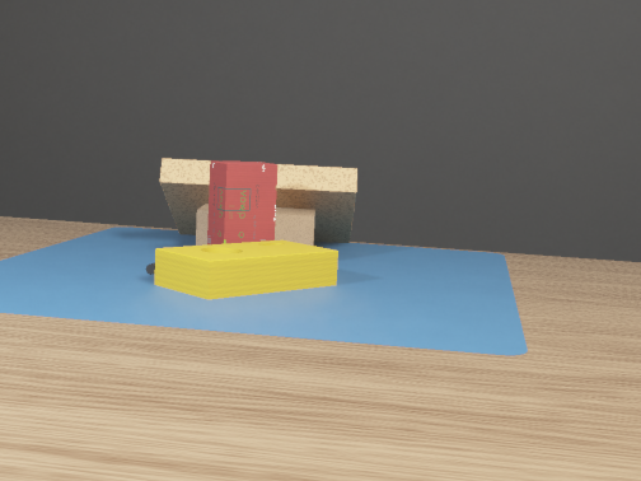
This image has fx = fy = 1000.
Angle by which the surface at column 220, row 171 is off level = 90°
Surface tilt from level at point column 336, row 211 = 25°
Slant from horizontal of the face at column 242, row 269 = 90°
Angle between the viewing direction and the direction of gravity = 83°
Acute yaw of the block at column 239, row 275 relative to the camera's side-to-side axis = 43°
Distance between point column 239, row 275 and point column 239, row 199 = 11 cm
